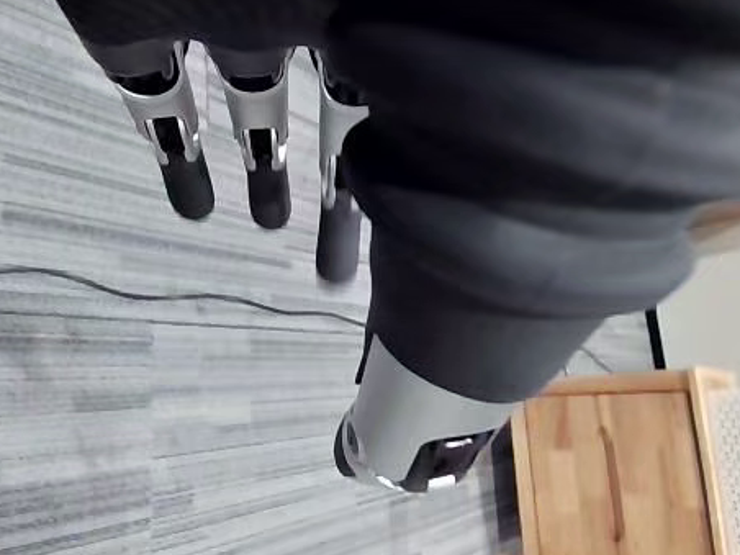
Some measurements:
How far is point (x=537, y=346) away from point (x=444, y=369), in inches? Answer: About 0.7 in
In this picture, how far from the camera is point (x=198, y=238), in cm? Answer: About 77.9 cm
